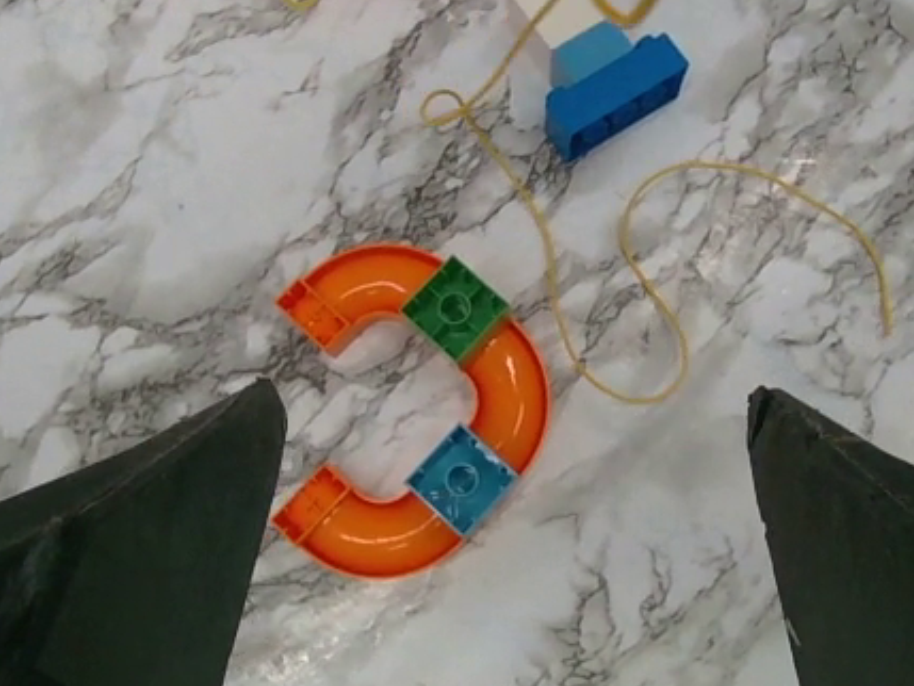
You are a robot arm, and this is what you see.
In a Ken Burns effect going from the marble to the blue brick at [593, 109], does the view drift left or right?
right
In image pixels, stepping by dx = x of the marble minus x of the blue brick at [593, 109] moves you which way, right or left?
left
